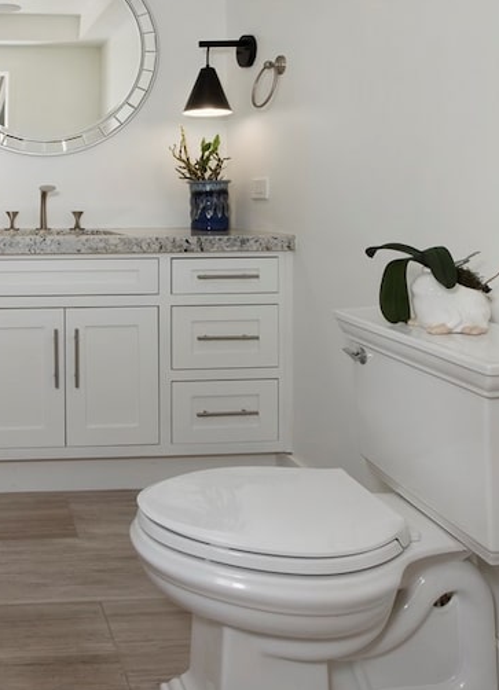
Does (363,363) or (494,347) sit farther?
(363,363)

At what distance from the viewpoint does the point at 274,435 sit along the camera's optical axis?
383 cm

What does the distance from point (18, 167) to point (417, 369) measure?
2744mm

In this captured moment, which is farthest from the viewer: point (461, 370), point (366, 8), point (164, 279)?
point (164, 279)

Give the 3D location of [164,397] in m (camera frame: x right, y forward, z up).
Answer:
(-0.29, 3.77, -0.18)

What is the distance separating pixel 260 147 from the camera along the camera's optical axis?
13.2ft

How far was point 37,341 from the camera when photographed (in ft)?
12.2

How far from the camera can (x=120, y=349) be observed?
147 inches

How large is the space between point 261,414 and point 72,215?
4.03 ft

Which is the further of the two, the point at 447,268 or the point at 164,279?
the point at 164,279

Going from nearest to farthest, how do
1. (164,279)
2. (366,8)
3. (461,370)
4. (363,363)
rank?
(461,370), (363,363), (366,8), (164,279)

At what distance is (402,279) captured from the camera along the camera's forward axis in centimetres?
220

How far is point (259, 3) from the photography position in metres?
3.99

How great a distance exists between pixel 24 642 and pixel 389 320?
112 centimetres

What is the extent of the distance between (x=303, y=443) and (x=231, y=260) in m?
0.67

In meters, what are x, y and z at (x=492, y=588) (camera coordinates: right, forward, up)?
(0.48, 2.17, -0.48)

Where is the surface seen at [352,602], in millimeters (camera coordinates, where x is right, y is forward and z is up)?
(166, 1764, -414)

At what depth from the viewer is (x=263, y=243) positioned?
12.2 feet

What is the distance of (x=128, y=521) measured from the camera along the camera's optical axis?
11.5ft

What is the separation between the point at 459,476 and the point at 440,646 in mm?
399

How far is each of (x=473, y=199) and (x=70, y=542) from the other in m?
1.69

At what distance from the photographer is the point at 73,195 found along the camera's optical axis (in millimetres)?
4425
